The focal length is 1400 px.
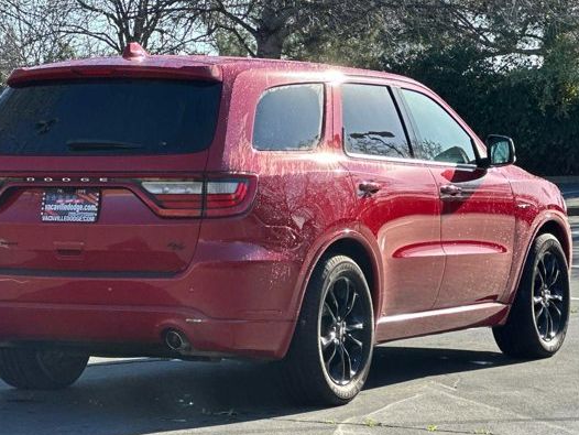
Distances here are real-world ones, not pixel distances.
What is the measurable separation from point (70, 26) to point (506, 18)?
1080 cm

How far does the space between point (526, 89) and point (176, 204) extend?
2756 cm

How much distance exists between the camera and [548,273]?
9.30m

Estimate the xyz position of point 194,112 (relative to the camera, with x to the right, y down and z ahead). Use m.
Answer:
(-0.46, -0.51, 6.76)

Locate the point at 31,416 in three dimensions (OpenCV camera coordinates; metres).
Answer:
(-1.30, 1.00, 7.00)

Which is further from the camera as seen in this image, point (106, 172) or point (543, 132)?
point (543, 132)

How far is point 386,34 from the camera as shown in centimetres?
3205

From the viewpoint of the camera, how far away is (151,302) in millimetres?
6584

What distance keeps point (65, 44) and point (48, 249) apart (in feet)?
94.3

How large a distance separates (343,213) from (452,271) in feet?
4.43

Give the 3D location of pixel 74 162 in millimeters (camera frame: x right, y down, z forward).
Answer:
(-1046, -268, 6769)

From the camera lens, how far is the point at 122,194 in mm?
6656

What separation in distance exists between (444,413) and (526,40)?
2733cm

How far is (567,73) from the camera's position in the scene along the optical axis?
32.7m

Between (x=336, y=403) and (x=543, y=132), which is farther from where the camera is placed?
(x=543, y=132)

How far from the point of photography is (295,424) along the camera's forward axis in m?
6.69

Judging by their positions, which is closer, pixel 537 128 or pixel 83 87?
pixel 83 87

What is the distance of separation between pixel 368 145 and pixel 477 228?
1.16 metres

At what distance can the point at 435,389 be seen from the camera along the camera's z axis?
7.81 metres

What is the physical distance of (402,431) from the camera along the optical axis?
6.52 meters

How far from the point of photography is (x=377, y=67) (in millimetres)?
33791
